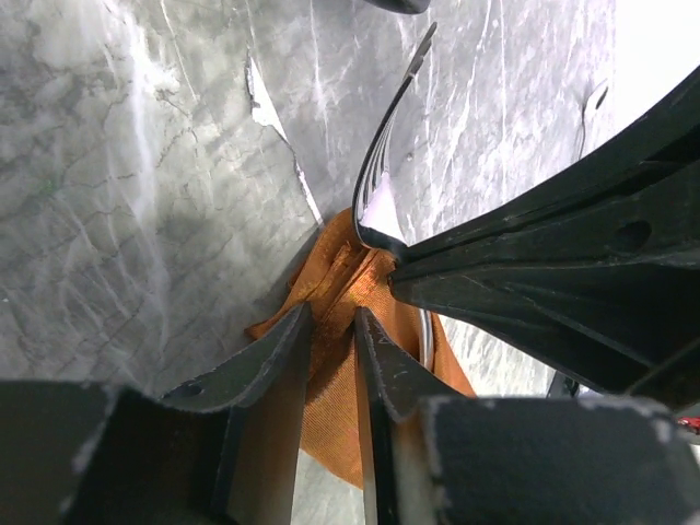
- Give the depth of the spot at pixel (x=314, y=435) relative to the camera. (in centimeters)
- 16.4 centimeters.
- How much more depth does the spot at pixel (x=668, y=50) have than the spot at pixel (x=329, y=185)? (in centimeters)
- 40.7 centimeters.
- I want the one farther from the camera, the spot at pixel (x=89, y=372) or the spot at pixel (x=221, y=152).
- The spot at pixel (x=221, y=152).
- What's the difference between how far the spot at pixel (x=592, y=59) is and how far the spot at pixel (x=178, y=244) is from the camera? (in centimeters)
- 35.1 centimeters.
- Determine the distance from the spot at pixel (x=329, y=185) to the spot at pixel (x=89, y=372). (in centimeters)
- 10.3 centimeters.
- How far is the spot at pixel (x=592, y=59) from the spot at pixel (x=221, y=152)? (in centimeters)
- 50.3 centimeters.
